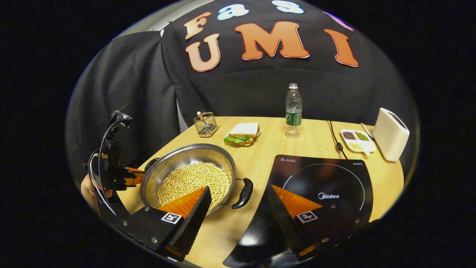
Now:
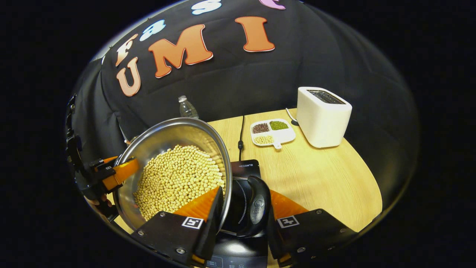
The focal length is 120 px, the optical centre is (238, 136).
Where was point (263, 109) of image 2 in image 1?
[342, 118]
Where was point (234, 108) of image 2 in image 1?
[319, 111]
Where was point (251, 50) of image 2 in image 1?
[341, 61]
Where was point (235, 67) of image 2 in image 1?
[327, 72]
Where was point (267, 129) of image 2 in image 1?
[354, 138]
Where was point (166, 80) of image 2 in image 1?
[252, 65]
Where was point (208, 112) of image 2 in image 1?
hidden
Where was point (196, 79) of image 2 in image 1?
[291, 73]
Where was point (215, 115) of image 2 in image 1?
hidden
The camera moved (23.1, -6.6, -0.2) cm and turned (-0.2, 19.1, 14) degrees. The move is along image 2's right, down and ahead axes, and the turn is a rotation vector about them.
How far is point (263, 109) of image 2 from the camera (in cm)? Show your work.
In image 1: (342, 118)
Lens distortion: too large to triangulate
Estimated depth ≈ 69.3 cm
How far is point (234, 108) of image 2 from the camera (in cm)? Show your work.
In image 1: (319, 111)
Lens distortion: too large to triangulate
Estimated depth ≈ 69.1 cm
